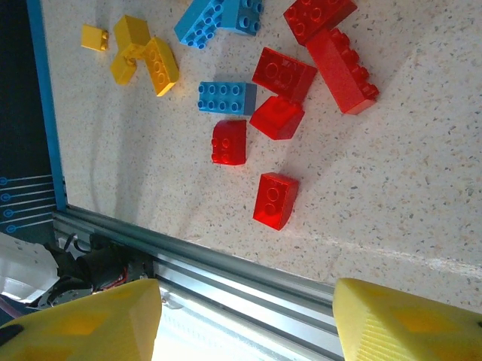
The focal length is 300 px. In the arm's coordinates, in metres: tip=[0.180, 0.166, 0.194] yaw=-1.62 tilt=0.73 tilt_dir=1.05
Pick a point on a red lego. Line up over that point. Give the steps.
Red lego: at (319, 13)
Spot straight below the gripper: (389, 197)
Offset right in the picture ≈ -0.051 m
Offset up in the picture ≈ 0.145 m
Picture right, in the arm's axes = (cos(yaw), sin(yaw)) = (cos(-1.62), sin(-1.62)) = (-0.049, -0.999)
Picture up, in the arm's axes = (-sin(yaw), cos(yaw)) = (0.999, -0.049)
Move = offset right × picture right + offset up × picture up = -0.051 × (-0.049, -0.999) + 0.145 × (0.999, -0.049) = (0.147, 0.044) m
Goal = tip + move = (0.180, 0.166) + (0.147, 0.044) = (0.327, 0.210) m
Length of the move = √(0.147² + 0.044²) = 0.153 m
Lined up to begin with (within 0.02 m)? 0.153 ≥ 0.02, so no
